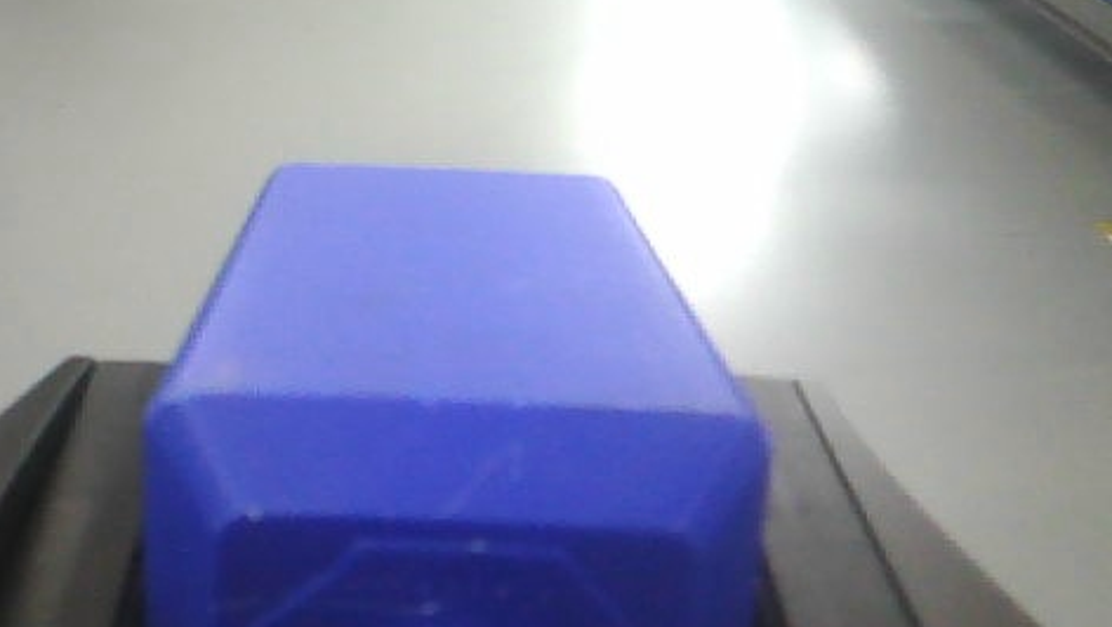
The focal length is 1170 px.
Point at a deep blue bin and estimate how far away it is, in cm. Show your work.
Pixel: (458, 456)
Edge pixels: (147, 491), (762, 491)
Size in pixels = 762 - 147 = 615 px
True size ~ 4.2 cm
Depth = focal length * true size / size in pixels = 1170 * 4.2 / 615 = 8.0 cm
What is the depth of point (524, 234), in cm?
10.6
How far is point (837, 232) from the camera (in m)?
1.850
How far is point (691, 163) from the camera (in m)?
2.061
